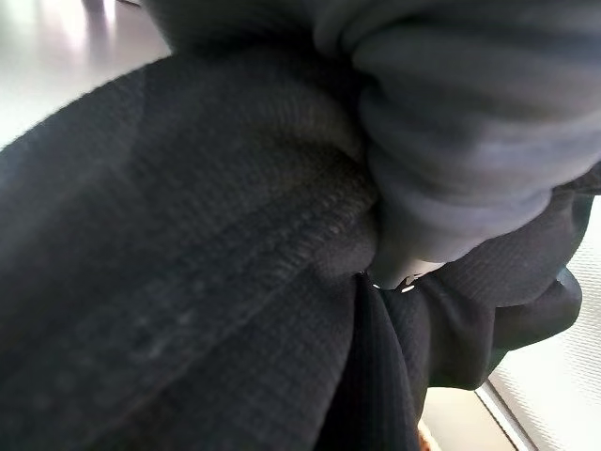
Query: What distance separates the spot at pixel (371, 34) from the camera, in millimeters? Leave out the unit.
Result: 52
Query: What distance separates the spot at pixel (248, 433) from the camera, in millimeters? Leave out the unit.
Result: 40
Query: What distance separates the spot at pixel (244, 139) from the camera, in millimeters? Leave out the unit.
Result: 54
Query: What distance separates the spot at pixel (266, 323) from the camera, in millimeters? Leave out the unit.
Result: 49
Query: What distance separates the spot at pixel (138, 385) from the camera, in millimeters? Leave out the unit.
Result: 37
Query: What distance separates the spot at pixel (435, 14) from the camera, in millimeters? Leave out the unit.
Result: 45
